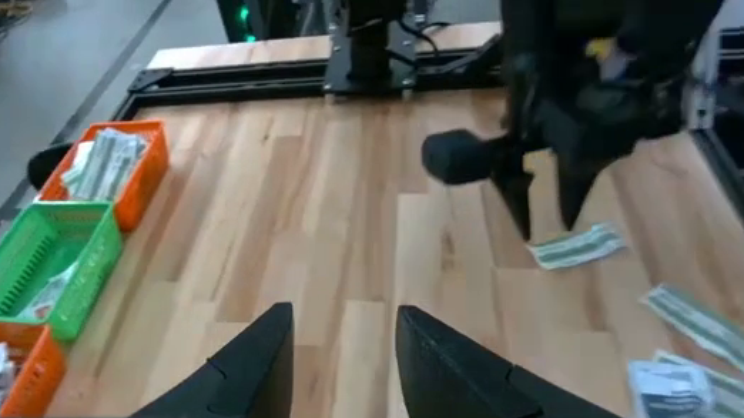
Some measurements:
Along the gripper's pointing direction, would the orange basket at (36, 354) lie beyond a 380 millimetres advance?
No
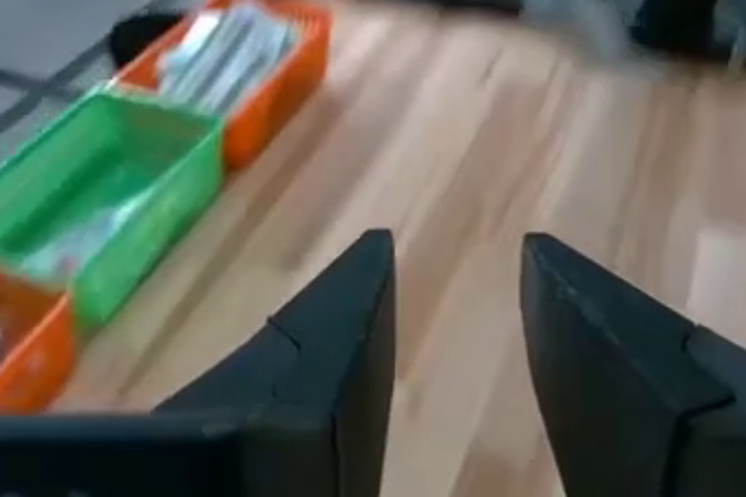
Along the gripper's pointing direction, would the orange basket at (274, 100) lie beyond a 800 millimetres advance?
No
